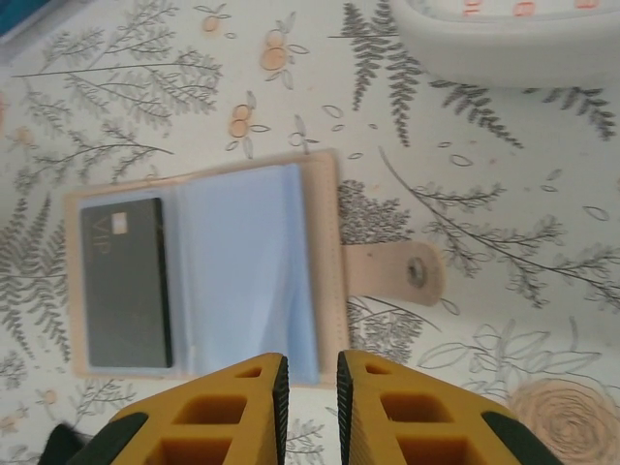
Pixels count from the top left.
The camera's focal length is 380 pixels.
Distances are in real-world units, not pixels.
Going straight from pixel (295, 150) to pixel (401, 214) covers 5.7 cm.
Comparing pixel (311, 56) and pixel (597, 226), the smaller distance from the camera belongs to pixel (597, 226).
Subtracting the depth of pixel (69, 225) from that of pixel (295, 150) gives -4.7 cm.
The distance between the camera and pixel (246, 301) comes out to 17.8 cm.
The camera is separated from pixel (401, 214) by 16.2 cm.
